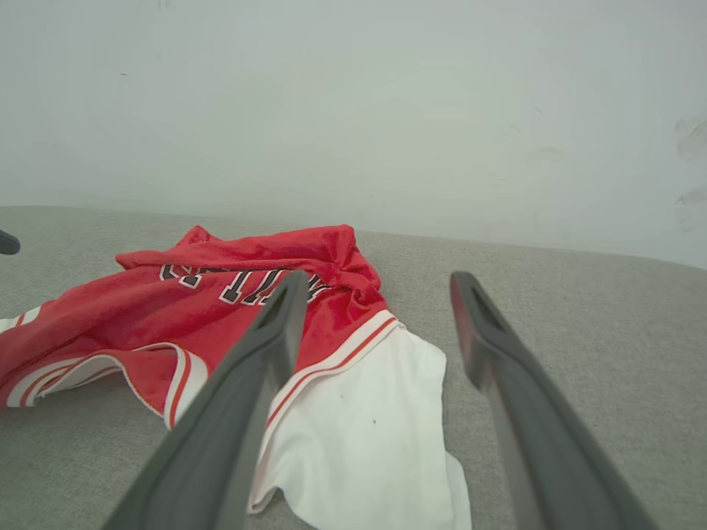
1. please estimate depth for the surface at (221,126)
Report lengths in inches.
~23 in
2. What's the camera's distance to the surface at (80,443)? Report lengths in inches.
~9 in
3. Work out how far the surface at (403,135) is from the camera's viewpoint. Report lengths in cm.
~52 cm
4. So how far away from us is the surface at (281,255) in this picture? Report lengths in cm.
~32 cm
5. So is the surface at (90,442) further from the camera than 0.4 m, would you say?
no
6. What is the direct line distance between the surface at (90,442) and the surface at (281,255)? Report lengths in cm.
~18 cm
